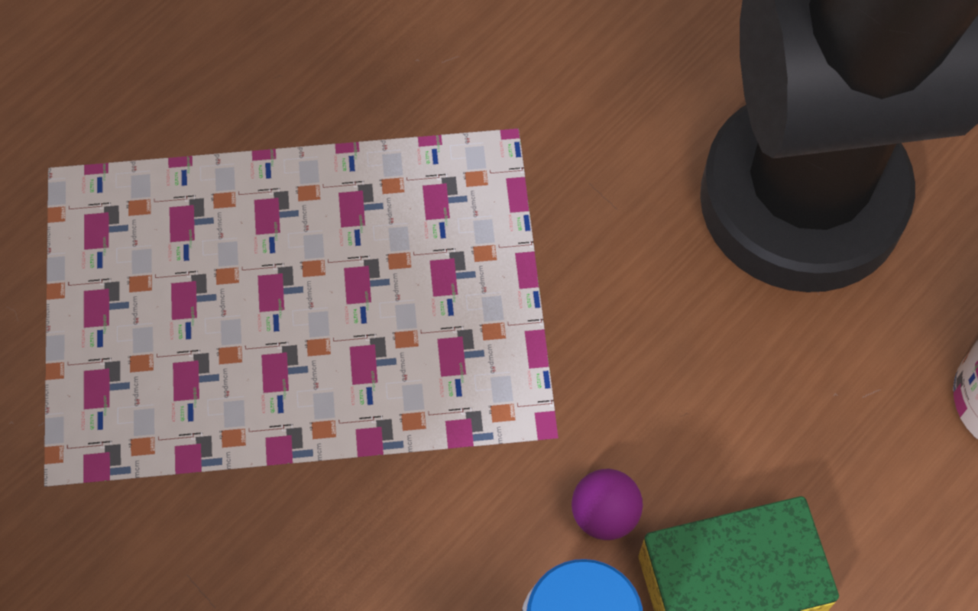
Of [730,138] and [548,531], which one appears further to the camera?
[730,138]

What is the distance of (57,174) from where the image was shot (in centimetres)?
100.5

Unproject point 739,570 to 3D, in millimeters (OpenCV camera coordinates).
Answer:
(135, 143, 861)

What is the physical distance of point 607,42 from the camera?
1.05m

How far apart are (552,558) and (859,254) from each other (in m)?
0.26

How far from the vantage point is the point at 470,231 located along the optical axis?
99.1cm

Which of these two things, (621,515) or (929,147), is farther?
(929,147)

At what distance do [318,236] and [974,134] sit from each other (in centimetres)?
42.1

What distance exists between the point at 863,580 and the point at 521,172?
0.32 metres

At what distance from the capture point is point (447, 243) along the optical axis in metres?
0.99

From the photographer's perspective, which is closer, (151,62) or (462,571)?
(462,571)

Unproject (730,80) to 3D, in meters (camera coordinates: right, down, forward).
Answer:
(0.156, -0.146, 1.038)

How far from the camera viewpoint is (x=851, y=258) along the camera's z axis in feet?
3.10

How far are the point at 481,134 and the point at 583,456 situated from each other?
224 mm

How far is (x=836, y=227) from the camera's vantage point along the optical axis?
955mm

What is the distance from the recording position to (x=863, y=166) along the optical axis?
88.9 cm

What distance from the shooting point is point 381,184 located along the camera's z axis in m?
1.00
